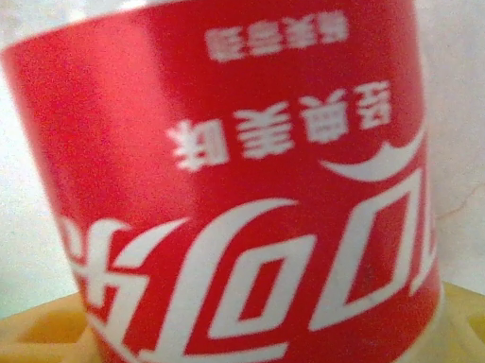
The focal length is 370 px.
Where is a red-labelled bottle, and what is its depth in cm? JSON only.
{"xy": [238, 190], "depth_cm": 3.8}
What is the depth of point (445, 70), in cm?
8.9
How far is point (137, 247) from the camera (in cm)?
4.1
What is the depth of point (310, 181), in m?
0.040
